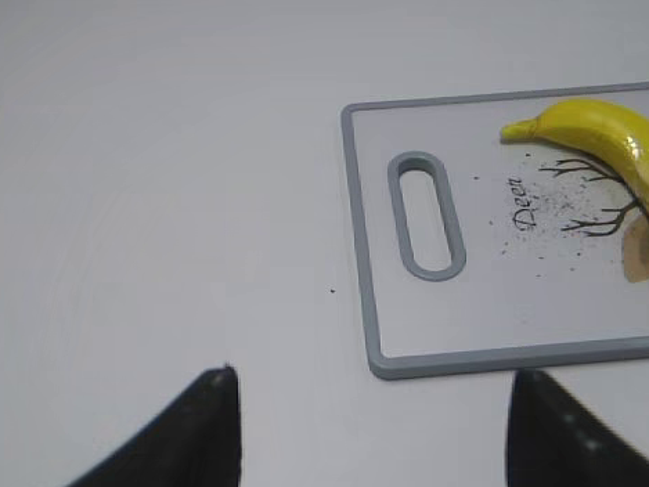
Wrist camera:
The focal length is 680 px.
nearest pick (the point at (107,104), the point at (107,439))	the point at (107,439)
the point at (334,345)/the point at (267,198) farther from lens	the point at (267,198)
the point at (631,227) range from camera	43cm
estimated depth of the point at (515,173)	46cm
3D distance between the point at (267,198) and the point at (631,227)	24cm
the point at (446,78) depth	54cm
